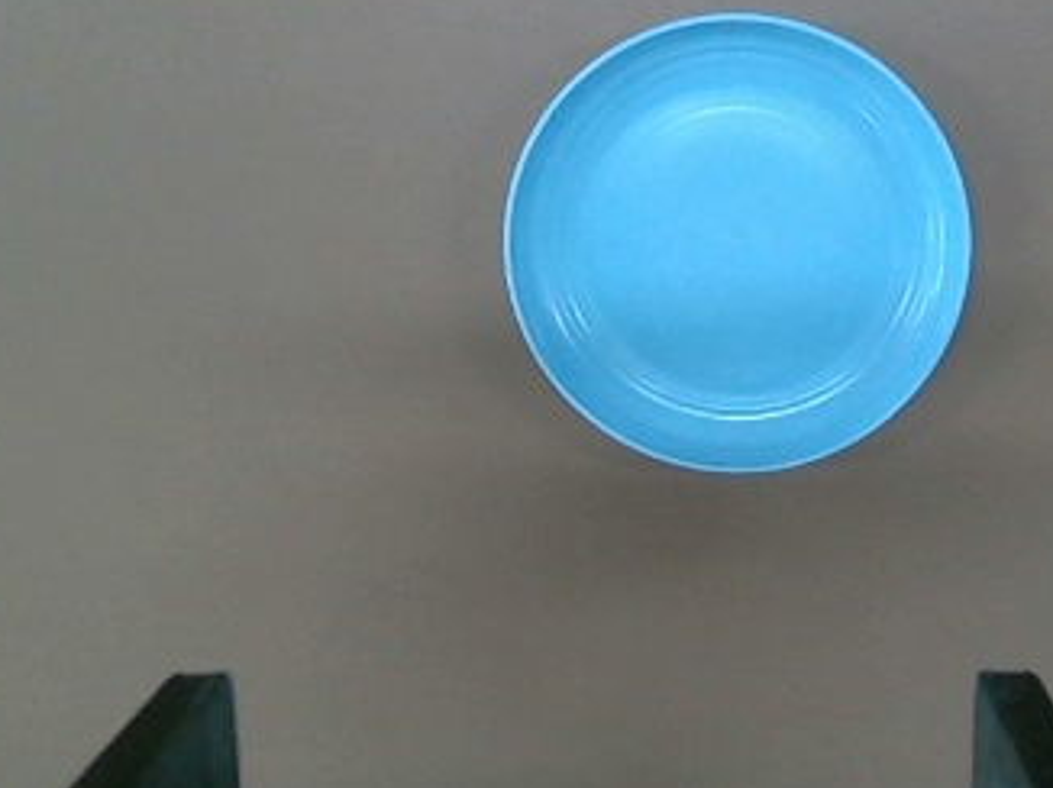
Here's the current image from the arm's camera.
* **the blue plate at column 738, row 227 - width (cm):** 19.6
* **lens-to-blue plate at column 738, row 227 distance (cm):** 54.6
